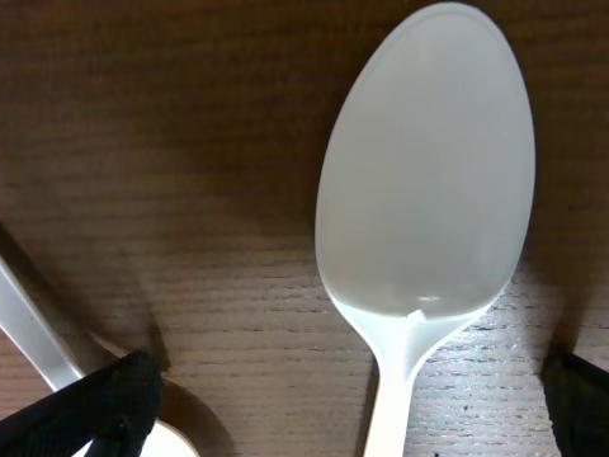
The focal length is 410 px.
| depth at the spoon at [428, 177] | 69mm |
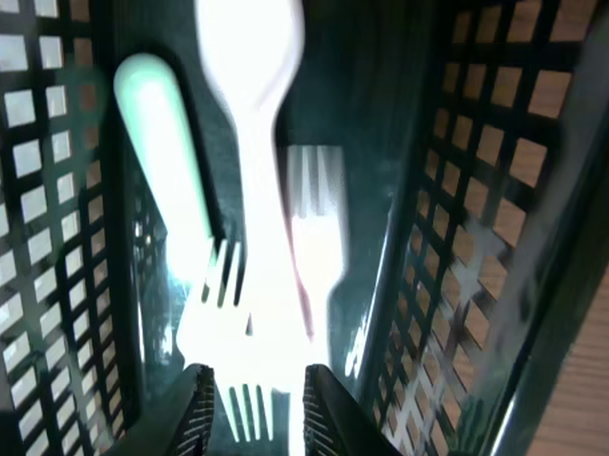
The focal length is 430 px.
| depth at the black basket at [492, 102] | 96mm |
